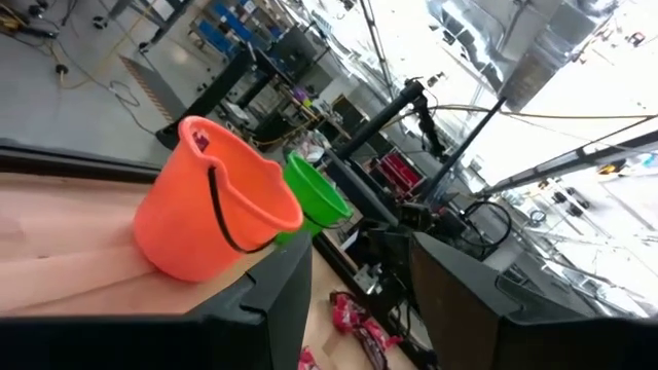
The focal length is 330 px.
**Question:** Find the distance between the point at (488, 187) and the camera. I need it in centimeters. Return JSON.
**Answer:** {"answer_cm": 457.8}

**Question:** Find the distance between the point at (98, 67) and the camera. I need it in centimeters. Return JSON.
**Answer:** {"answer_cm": 268.5}

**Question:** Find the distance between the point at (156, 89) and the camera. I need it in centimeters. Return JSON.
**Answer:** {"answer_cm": 329.0}

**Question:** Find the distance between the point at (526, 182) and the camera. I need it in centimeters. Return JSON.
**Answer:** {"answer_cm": 376.9}

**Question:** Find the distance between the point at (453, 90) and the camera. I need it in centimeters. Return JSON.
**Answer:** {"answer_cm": 458.5}

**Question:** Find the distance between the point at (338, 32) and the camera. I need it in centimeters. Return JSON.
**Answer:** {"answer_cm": 484.3}

